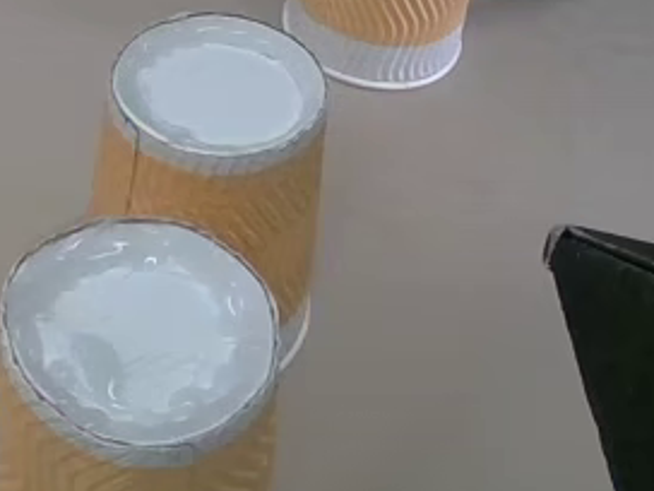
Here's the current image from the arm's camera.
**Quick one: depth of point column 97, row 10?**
Approximately 14.1in.

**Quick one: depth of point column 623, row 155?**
Approximately 14.0in.

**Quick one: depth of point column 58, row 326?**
Approximately 6.5in.

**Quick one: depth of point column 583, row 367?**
Approximately 4.1in.

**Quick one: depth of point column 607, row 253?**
Approximately 3.9in.

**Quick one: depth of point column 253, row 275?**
Approximately 7.1in.

